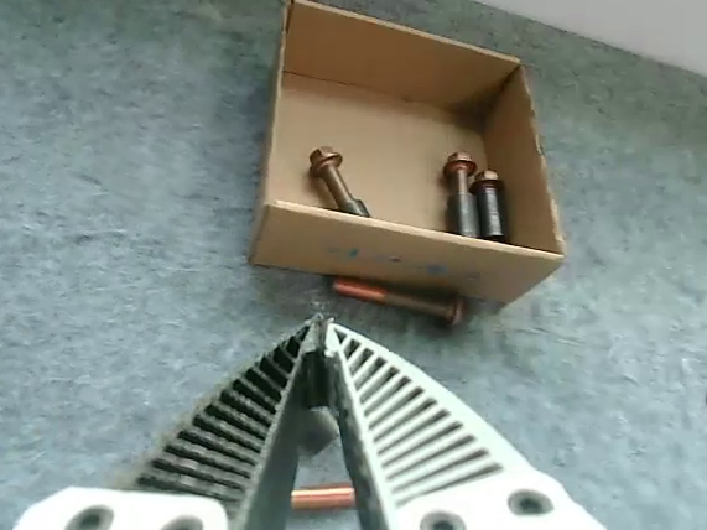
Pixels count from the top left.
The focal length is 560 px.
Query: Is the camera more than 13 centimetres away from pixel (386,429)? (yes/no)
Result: No
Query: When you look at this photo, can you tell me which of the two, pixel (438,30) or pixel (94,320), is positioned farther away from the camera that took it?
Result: pixel (438,30)
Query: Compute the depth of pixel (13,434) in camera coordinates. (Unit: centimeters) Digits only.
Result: 22.0
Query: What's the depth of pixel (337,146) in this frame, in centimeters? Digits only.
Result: 34.3
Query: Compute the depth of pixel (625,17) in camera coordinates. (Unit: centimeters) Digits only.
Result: 48.3
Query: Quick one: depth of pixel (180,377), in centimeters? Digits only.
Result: 25.0
